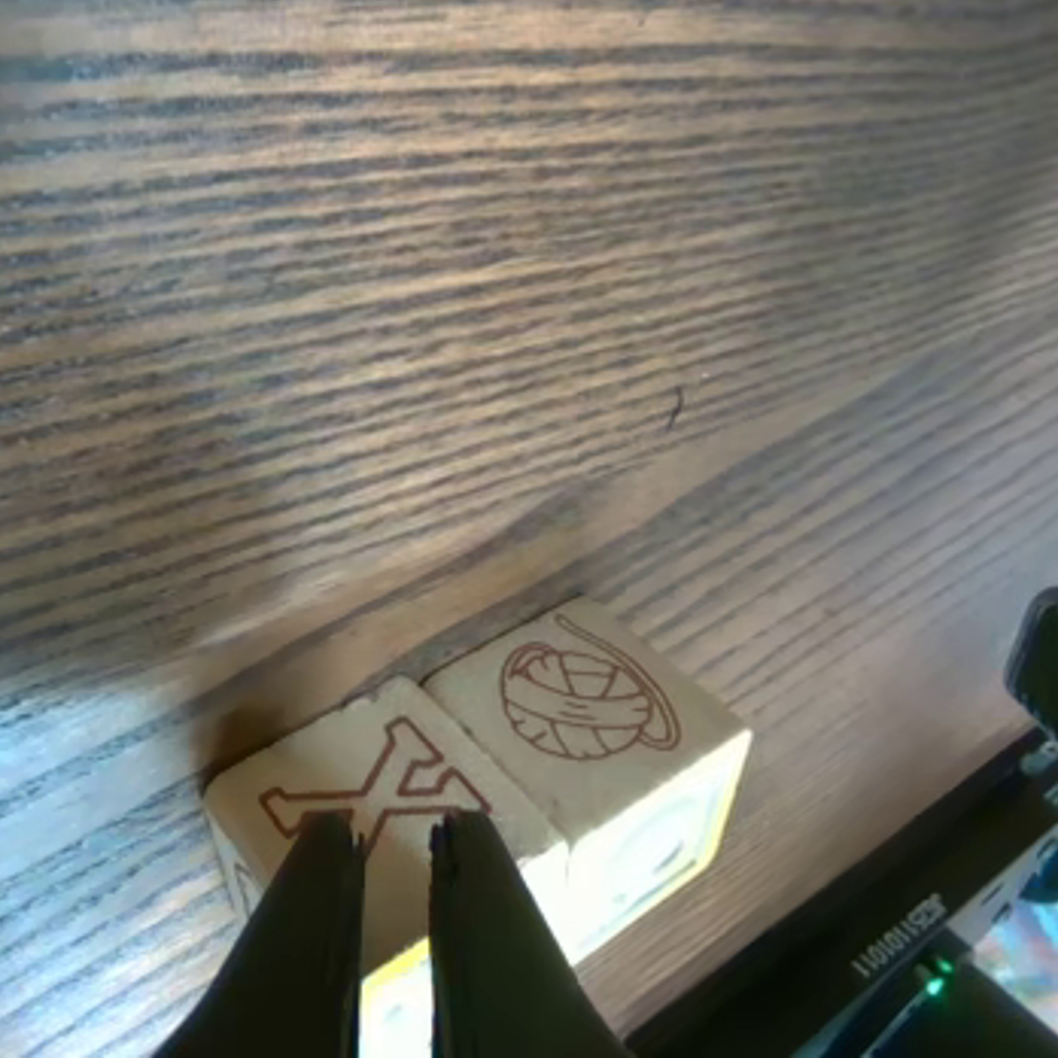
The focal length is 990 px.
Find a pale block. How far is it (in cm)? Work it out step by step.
Position in the image: (603, 728)
Endpoints: (538, 617), (680, 882)
Size in pixels = √((680 - 538)² + (882 - 617)²) = 301 px
True size ≈ 4.0 cm
Distance from the camera = focal length × true size / size in pixels = 990 × 4.0 / 301 = 13.2 cm
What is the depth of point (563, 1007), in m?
0.061
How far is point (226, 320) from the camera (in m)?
0.085
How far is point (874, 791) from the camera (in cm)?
28.8
